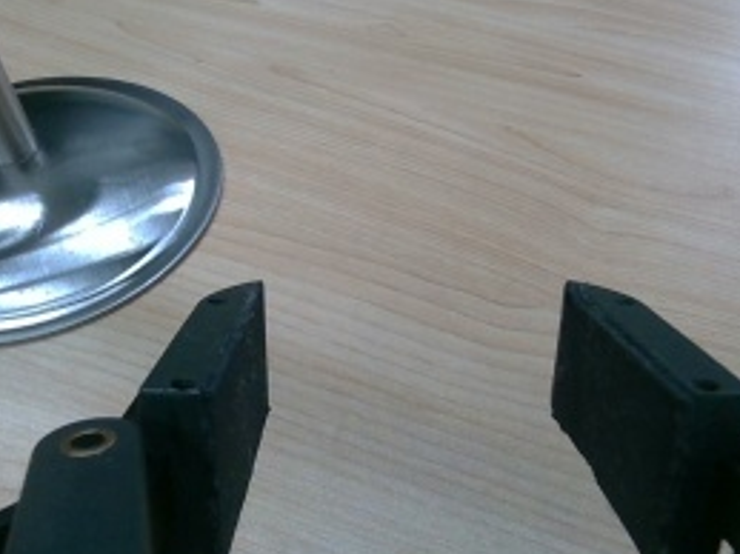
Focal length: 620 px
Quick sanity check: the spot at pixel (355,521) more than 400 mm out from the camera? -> No.
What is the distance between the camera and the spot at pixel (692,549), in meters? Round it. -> 0.08 m.
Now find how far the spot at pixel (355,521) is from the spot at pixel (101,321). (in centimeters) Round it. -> 11 cm.
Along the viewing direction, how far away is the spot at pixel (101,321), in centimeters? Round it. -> 20 cm.
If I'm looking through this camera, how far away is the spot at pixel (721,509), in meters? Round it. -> 0.07 m.
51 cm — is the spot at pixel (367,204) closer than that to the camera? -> Yes.
